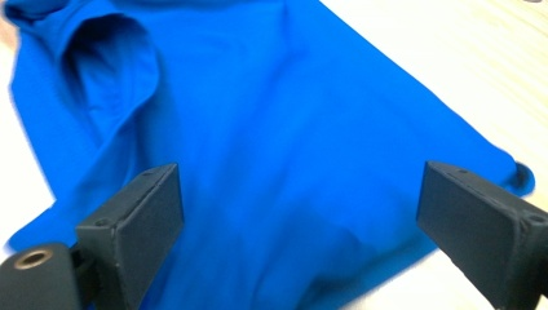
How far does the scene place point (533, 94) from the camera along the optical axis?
21.4cm

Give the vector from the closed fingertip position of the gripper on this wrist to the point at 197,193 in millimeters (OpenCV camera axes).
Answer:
(-42, 10, 11)

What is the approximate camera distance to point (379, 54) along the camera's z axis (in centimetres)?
20.3

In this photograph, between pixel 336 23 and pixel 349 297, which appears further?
pixel 336 23

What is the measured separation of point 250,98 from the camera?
167 millimetres

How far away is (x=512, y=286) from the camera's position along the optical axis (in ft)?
0.195

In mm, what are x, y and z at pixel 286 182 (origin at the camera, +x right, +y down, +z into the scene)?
(6, 14, 137)

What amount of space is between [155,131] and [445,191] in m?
0.128

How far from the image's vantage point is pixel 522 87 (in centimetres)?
21.7

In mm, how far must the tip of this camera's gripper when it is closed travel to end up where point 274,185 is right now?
25

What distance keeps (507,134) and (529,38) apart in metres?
0.138

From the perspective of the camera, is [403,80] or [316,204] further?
[403,80]

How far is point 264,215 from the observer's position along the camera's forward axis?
0.402ft

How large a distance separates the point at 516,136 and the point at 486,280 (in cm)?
17.2

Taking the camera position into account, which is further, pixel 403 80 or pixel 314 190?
pixel 403 80

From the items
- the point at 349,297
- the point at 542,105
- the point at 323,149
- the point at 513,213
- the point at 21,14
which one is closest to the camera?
the point at 513,213

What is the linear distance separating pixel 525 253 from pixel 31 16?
26.3cm

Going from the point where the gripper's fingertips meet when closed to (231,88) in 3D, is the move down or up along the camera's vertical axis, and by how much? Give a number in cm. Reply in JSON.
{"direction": "up", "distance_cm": 4.7}

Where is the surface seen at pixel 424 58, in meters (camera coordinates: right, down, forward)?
(0.116, -0.074, 0.215)

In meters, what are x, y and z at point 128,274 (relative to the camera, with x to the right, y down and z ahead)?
(-0.032, 0.026, 0.061)

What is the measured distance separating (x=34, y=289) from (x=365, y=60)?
205 mm

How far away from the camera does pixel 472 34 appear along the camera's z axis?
24.3 cm

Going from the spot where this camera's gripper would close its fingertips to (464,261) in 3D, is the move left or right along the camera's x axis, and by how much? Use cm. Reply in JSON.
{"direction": "right", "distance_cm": 4.2}

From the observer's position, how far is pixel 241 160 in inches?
5.52

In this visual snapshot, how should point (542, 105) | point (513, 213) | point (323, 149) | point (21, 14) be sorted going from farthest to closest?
1. point (542, 105)
2. point (21, 14)
3. point (323, 149)
4. point (513, 213)

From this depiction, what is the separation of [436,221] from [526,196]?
5.00 inches

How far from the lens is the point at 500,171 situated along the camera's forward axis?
165 mm
